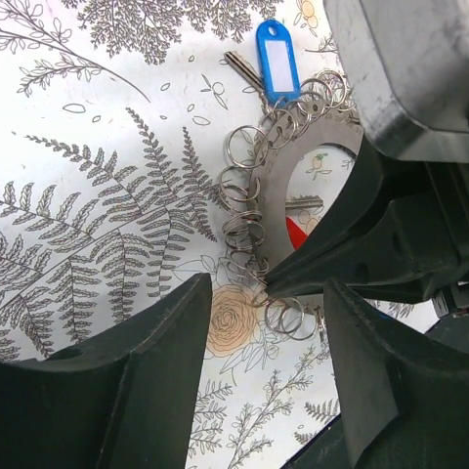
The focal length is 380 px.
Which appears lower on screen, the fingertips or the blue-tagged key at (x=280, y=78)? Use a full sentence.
In the shot, the fingertips appear lower than the blue-tagged key at (x=280, y=78).
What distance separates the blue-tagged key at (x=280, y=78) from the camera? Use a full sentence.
As far as I can tell, the blue-tagged key at (x=280, y=78) is 226mm from the camera.
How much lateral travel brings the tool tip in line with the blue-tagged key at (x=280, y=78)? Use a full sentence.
Laterally, the blue-tagged key at (x=280, y=78) lies away from the gripper tips by 7mm right.
